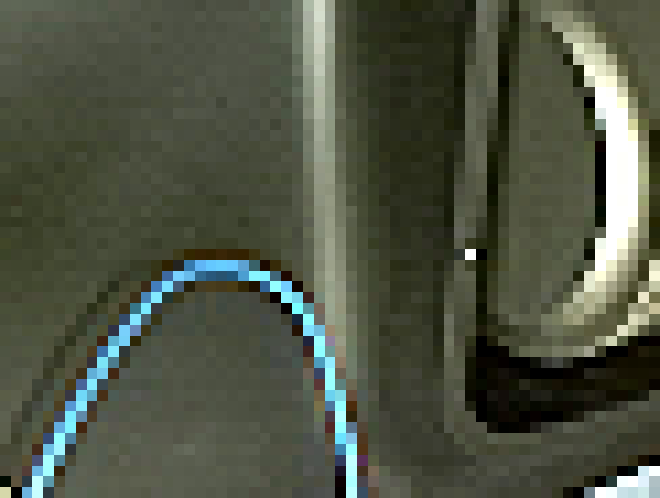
**Question:** Compute the depth of the surface at (x=481, y=254) in camera coordinates. Answer in centimeters. Round it.
**Answer:** 30

**Question:** Please give distance of the surface at (x=330, y=416) from the surface at (x=557, y=405). Answer in centimeters. Round it.
**Answer:** 9

**Question:** Depth to the surface at (x=557, y=405), please. Answer in centimeters. Round it.
**Answer:** 35

**Question:** Please tell me the depth of the surface at (x=330, y=416) as seen from the camera. Answer in centimeters. Round it.
**Answer:** 32

**Question:** Camera distance of the surface at (x=254, y=178) (centimeters)? Round it.
**Answer:** 29

**Question:** i need the depth for the surface at (x=308, y=384)
Answer in centimeters. Round it.
**Answer:** 32

**Question:** Give the depth of the surface at (x=503, y=200) relative to the camera. Answer in centimeters. Round it.
**Answer:** 29

